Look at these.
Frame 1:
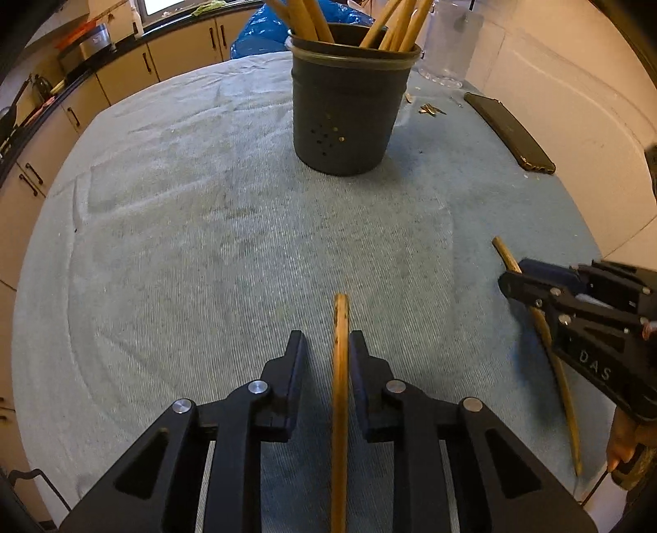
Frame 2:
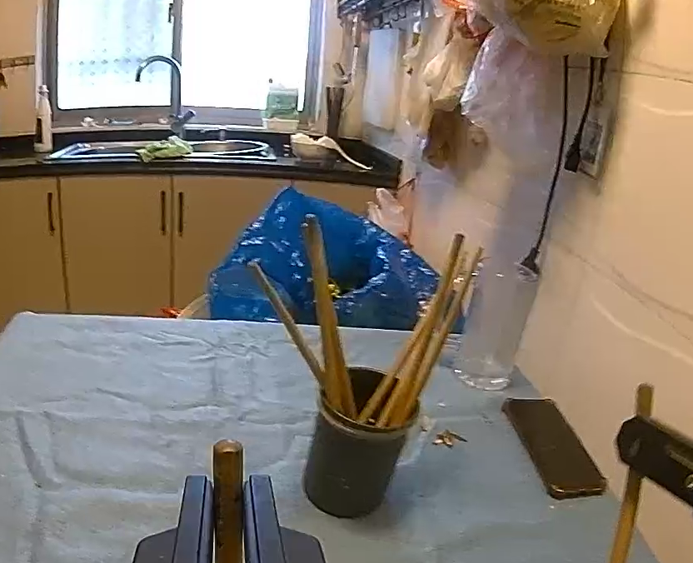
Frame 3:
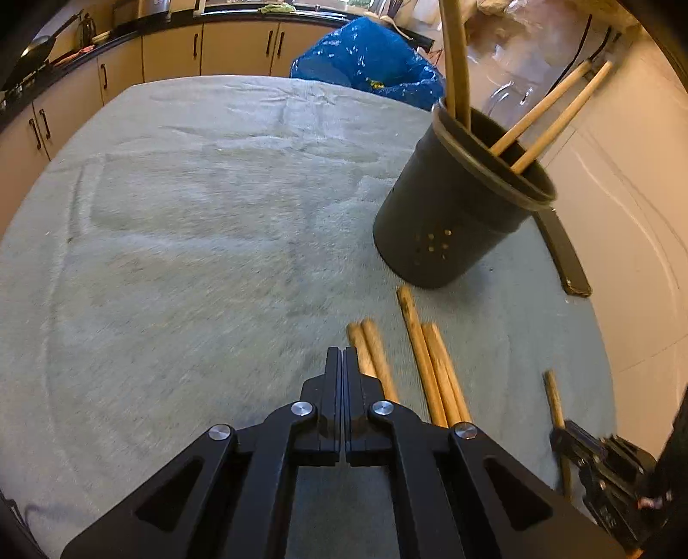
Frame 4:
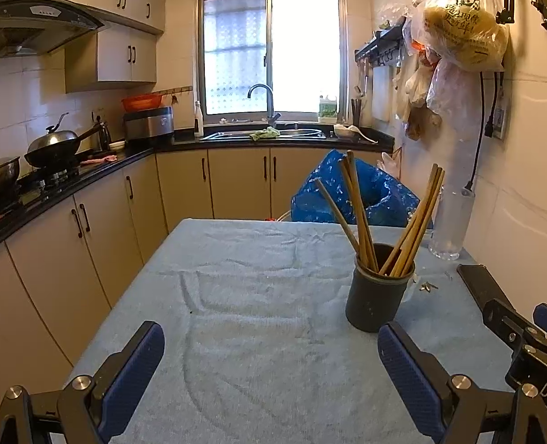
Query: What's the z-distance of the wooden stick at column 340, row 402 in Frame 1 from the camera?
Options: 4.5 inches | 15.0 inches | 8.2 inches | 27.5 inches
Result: 4.5 inches
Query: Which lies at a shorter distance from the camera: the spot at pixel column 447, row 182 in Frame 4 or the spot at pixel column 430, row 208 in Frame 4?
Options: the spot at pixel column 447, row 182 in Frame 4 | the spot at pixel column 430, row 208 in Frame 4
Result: the spot at pixel column 430, row 208 in Frame 4
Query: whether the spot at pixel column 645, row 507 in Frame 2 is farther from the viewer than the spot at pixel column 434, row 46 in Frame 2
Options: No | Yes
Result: No
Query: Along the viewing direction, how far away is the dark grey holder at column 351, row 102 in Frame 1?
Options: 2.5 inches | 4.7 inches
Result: 4.7 inches
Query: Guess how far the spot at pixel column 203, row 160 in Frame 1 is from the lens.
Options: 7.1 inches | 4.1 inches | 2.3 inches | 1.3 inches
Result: 7.1 inches
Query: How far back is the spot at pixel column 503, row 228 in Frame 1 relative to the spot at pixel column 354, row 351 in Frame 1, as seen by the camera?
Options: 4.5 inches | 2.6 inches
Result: 2.6 inches
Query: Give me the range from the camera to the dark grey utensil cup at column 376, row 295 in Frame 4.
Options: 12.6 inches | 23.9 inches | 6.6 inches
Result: 12.6 inches
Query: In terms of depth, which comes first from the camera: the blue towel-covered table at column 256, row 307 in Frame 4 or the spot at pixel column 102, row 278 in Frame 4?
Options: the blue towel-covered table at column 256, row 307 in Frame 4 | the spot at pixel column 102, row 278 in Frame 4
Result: the blue towel-covered table at column 256, row 307 in Frame 4
